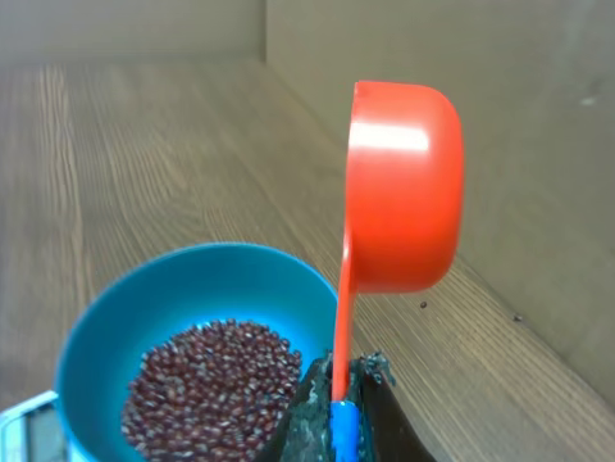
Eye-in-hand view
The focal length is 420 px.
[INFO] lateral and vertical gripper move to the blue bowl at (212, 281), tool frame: Left by 113 millimetres, down by 100 millimetres
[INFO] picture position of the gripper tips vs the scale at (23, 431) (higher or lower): Higher
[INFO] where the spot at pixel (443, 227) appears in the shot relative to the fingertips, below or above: Above
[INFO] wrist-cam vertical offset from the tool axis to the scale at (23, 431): Down by 169 millimetres
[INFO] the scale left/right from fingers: Left by 225 millimetres
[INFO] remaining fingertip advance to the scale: 123 millimetres
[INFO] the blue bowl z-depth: 323 millimetres
